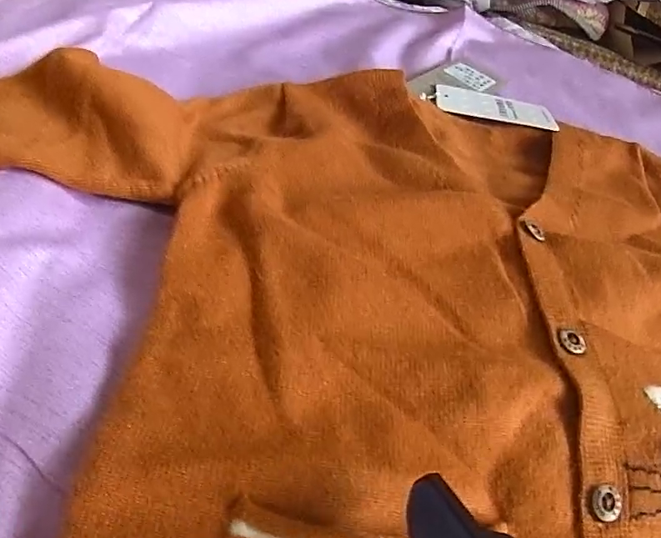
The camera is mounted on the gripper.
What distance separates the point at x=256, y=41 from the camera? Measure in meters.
0.375 meters

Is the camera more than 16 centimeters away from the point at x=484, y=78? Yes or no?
yes

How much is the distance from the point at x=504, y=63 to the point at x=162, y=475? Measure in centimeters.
40.1 centimeters

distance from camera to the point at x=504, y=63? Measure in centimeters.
38.9 centimeters

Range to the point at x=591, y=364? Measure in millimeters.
173 millimeters

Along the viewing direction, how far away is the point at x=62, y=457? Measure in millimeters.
124 millimeters

